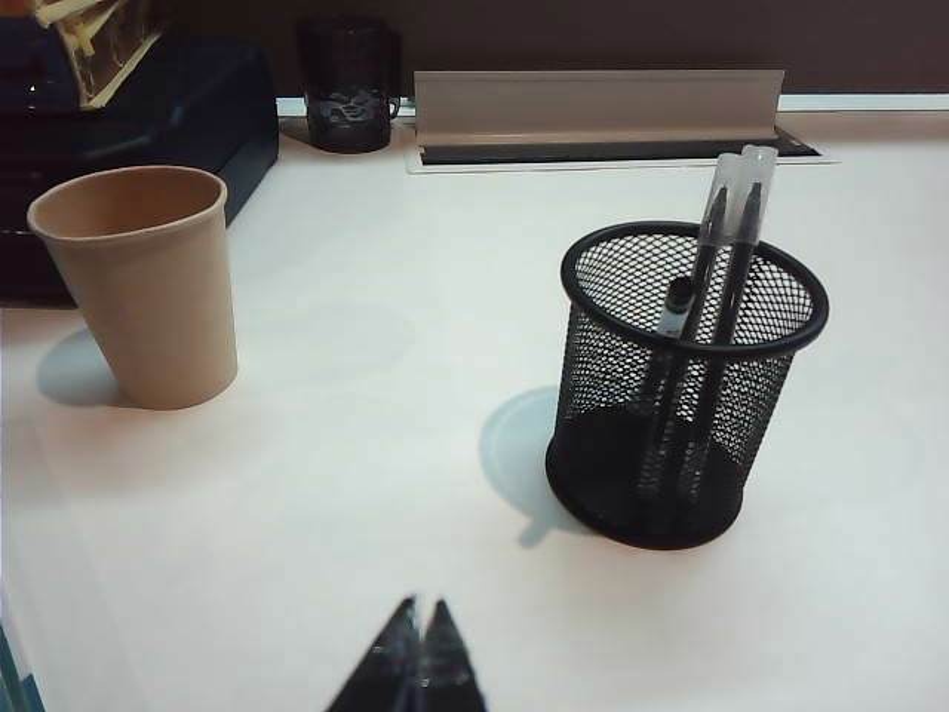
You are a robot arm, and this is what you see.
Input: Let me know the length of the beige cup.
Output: 10.8 cm.
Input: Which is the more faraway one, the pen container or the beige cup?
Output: The beige cup.
